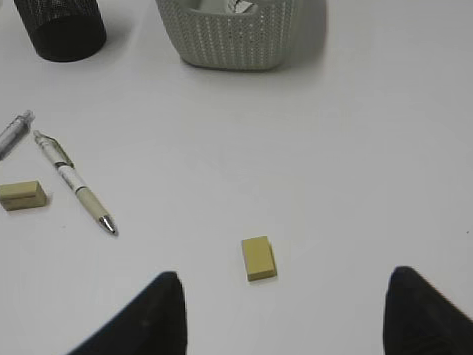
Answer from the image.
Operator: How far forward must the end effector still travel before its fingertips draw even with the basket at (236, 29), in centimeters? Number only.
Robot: 40.6
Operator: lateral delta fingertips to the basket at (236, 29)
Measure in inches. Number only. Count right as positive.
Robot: -1.7
